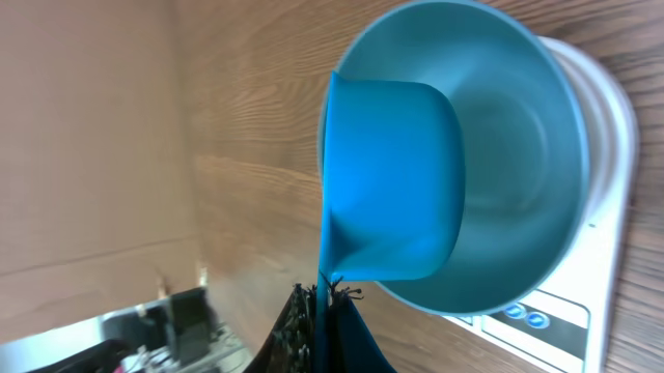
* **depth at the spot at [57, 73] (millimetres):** 686
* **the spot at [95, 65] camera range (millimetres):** 727
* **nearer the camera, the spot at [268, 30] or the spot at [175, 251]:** spot at [268, 30]
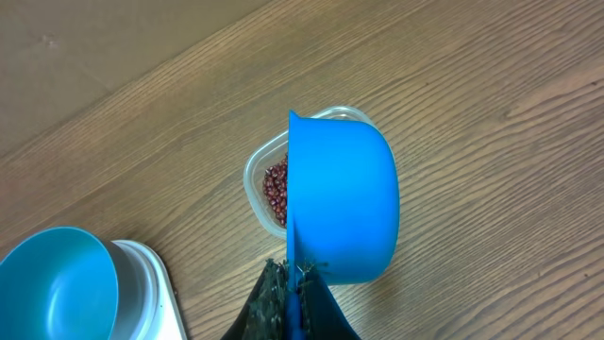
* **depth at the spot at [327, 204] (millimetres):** 104
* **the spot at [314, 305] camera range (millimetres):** 66
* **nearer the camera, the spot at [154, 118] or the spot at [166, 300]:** spot at [166, 300]
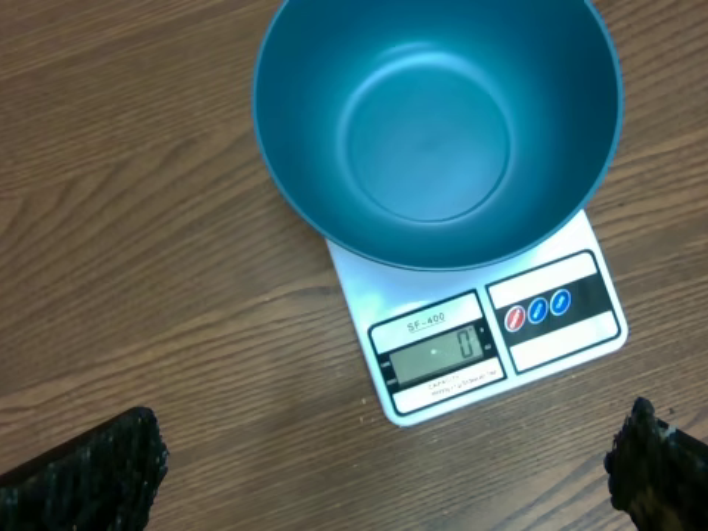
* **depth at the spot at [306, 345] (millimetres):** 303
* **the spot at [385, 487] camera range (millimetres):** 284
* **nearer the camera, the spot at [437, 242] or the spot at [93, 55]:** spot at [437, 242]
